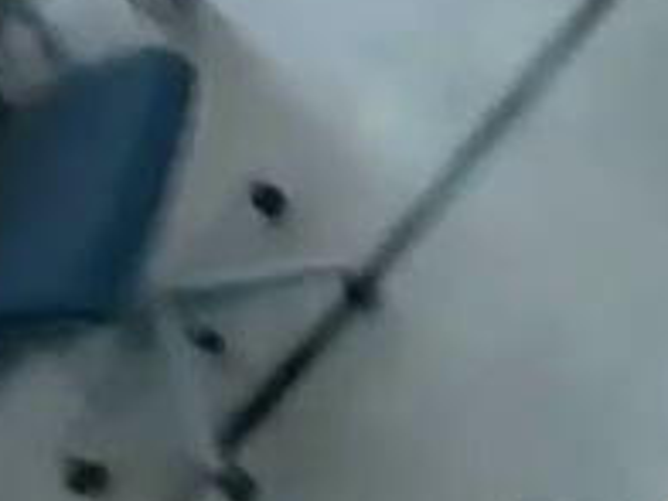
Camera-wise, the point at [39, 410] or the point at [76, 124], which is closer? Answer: The point at [76, 124].
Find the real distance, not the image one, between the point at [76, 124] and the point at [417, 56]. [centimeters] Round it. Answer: 77 cm.
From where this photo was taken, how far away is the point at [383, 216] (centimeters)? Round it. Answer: 204 cm.
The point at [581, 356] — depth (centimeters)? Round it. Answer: 159 cm.
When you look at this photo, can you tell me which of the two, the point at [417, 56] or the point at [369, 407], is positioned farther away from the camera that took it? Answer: The point at [417, 56].
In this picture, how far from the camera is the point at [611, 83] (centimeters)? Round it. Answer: 188 cm.
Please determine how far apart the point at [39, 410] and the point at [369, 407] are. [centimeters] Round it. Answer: 90 cm.
